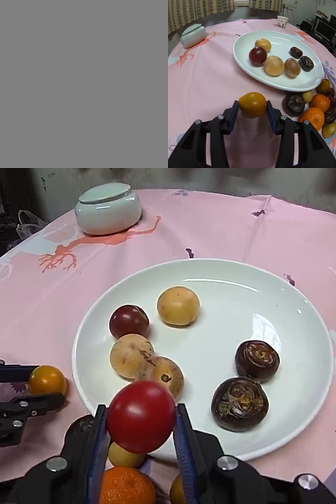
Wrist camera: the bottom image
how wide is the red tomato seen at (142, 416), more than 5.1cm? Answer in JSON.
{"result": false}

Which would the camera see as farther away: the orange-yellow fruit seen at (47, 379) or the pale green lidded jar seen at (108, 209)? Answer in JSON.
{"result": "pale green lidded jar"}

What is the true 3D distance from the red tomato seen at (142, 416) to the white plate seen at (279, 321), in centimetres? Answer in JSON.
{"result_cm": 23.4}

How far from the camera would you say the white plate seen at (279, 321) is, in centimetres? Answer in JSON.
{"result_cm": 27.3}

Along the viewing direction, how far away is the red tomato seen at (142, 416), in centimetres? Answer in JSON.
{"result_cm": 10.4}

